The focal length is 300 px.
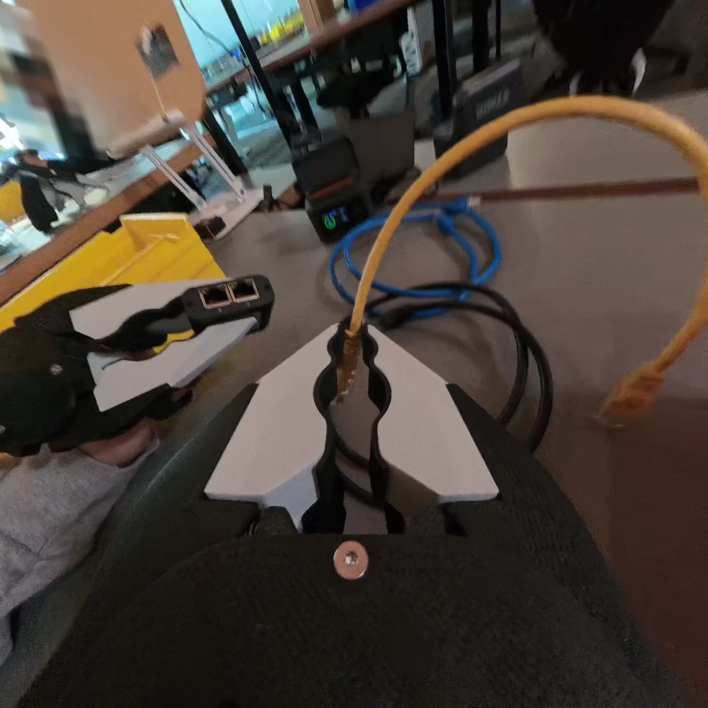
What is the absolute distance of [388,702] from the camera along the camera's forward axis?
0.121ft

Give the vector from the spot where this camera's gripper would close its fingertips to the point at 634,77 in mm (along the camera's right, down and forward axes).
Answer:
(1306, -1275, 1229)

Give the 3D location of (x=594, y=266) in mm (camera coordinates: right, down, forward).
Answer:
(178, -65, 220)

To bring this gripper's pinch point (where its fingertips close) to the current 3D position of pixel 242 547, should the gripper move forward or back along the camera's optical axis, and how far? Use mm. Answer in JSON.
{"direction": "back", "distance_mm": 101}

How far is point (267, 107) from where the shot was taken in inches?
173.43

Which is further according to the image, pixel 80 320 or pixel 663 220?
pixel 663 220

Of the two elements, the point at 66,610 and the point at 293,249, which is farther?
the point at 293,249

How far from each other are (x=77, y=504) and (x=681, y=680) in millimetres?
338

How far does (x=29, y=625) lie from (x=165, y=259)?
0.31m

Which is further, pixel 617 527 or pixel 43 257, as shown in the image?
pixel 43 257

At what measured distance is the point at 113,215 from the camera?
58.5cm

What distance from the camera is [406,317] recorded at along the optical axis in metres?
0.24

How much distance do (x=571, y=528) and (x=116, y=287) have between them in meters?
0.24

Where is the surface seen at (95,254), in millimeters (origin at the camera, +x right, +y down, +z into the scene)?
(-367, -140, 421)

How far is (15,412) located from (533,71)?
10.410ft

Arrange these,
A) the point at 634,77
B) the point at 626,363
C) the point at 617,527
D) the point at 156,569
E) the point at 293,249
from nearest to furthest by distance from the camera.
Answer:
the point at 156,569
the point at 617,527
the point at 626,363
the point at 293,249
the point at 634,77

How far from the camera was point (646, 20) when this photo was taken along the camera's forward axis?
3.691 ft

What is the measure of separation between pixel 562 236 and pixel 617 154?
12.7 cm

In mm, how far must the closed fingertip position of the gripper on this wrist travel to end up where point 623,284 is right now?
193

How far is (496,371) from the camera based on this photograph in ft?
0.65

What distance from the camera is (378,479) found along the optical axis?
76 millimetres

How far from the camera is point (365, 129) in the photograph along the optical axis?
44.9 cm

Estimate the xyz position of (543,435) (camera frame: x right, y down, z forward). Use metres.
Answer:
(0.098, 0.042, 0.154)

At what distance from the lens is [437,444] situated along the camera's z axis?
7.5cm

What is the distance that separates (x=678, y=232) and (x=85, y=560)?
50.0 cm

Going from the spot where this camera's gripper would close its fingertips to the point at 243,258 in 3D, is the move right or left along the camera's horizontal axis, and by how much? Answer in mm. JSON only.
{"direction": "left", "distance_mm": 167}

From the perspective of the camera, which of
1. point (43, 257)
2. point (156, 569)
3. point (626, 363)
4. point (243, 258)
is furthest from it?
point (43, 257)
